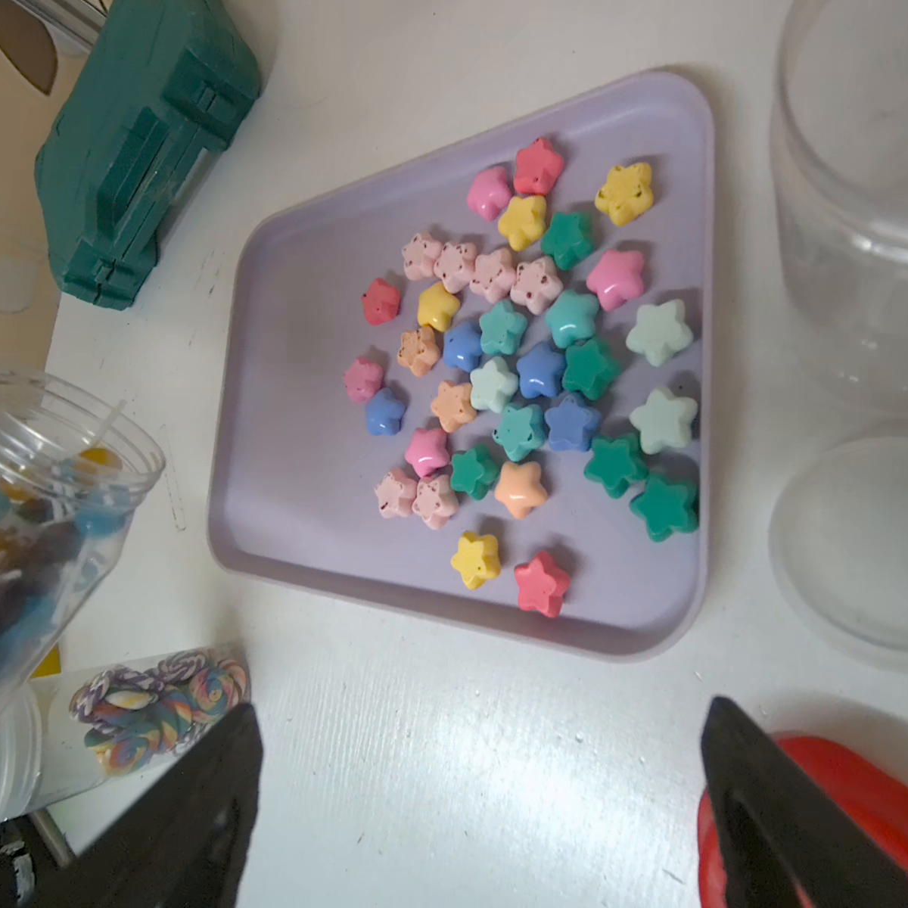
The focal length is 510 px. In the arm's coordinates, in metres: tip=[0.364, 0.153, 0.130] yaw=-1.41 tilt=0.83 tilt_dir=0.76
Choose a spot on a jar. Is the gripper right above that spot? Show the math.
Jar: pixel (90, 726)
Spot straight below the gripper: (631, 644)
Error right in the picture ≈ -0.241 m
Error up in the picture ≈ -0.049 m
Picture right, in the arm's axes = (cos(yaw), sin(yaw)) = (cos(-1.41), sin(-1.41)) = (0.160, -0.987)
Picture up, in the arm's axes = (-sin(yaw), cos(yaw)) = (0.987, 0.160)
Move = error right × picture right + error up × picture up = -0.241 × (0.160, -0.987) + (-0.049) × (0.987, 0.160) = (-0.087, 0.230) m
Target = tip + move = (0.364, 0.153) + (-0.087, 0.230) = (0.277, 0.383) m
Length of the move = √((-0.087)² + 0.230²) = 0.246 m
Lined up (within 0.02 m)? 0.246 ≥ 0.02, so no
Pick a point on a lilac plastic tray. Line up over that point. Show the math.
Lilac plastic tray: pixel (297, 527)
Spot straight below the gripper: (631, 644)
Error right in the picture ≈ -0.192 m
Error up in the picture ≈ 0.043 m
Picture right, in the arm's axes = (cos(yaw), sin(yaw)) = (cos(-1.41), sin(-1.41)) = (0.160, -0.987)
Picture up, in the arm's axes = (-sin(yaw), cos(yaw)) = (0.987, 0.160)
Move = error right × picture right + error up × picture up = -0.192 × (0.160, -0.987) + 0.043 × (0.987, 0.160) = (0.012, 0.196) m
Target = tip + move = (0.364, 0.153) + (0.012, 0.196) = (0.376, 0.349) m
Length of the move = √(0.012² + 0.196²) = 0.196 m
Already lined up (within 0.02 m)? 0.196 ≥ 0.02, so no
